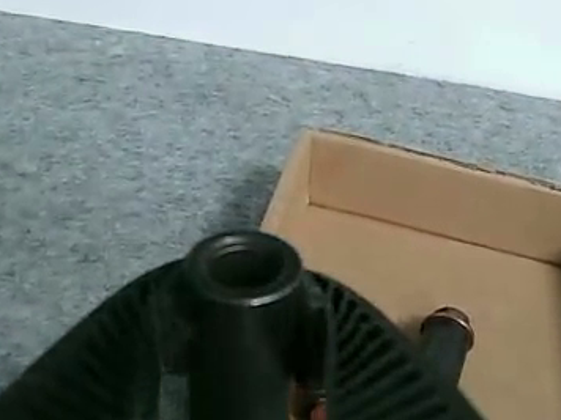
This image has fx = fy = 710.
the upright black sleeve near (237, 368) distance from lens:
11.8 cm
closer: the point at (361, 411) or the point at (202, 44):
The point at (361, 411)
front-most of the point at (89, 387), the point at (183, 164):
The point at (89, 387)
